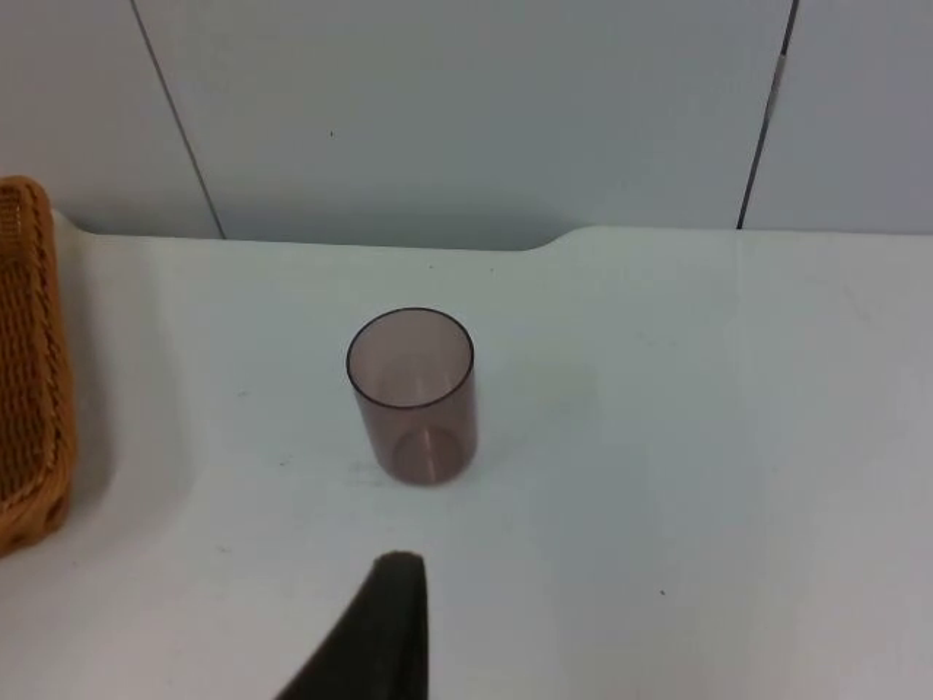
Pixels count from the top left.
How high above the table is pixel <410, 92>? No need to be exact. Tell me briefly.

Relative to the table, the height of pixel <410, 92> is 12cm.

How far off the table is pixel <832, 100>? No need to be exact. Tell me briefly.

Relative to the table, the height of pixel <832, 100> is 12cm.

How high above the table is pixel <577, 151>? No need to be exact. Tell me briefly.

Relative to the table, the height of pixel <577, 151> is 7cm.

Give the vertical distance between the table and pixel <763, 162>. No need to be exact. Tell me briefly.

Measured up from the table, pixel <763, 162> is at 7cm.

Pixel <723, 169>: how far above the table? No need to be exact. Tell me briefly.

Measured up from the table, pixel <723, 169> is at 6cm.

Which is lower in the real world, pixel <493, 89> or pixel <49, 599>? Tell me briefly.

Of pixel <493, 89> and pixel <49, 599>, pixel <49, 599> is lower.

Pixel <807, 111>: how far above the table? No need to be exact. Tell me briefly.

Relative to the table, the height of pixel <807, 111> is 11cm.

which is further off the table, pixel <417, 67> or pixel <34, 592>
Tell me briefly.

The one that's higher is pixel <417, 67>.

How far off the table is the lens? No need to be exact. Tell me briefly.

The camera is 46cm above the table.

